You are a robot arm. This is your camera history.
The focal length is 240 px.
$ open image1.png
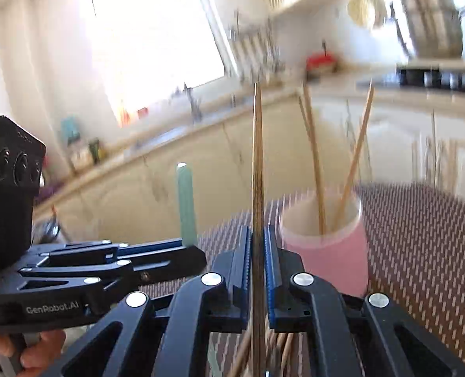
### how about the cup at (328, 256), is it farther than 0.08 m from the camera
yes

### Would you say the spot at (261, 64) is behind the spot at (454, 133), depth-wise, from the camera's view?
yes

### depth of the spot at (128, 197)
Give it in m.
1.19 m

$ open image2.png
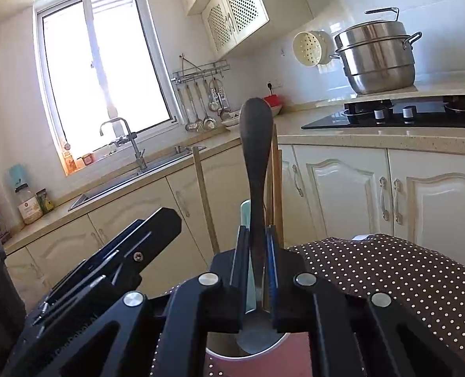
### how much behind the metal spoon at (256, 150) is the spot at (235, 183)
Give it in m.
1.16 m

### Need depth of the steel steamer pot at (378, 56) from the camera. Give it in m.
0.59 m

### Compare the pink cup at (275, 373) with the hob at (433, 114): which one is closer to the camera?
the pink cup

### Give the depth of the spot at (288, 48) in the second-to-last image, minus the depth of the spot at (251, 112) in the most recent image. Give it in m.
1.50 m

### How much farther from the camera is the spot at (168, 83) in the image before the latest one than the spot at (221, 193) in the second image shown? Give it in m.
0.36 m

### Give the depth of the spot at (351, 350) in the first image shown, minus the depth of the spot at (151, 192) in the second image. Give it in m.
-1.05 m

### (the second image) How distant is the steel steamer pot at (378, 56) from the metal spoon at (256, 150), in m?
0.77 m

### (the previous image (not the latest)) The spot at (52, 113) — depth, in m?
1.41 m

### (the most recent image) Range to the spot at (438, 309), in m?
0.17 m

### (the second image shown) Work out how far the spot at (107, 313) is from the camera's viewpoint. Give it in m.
0.06 m

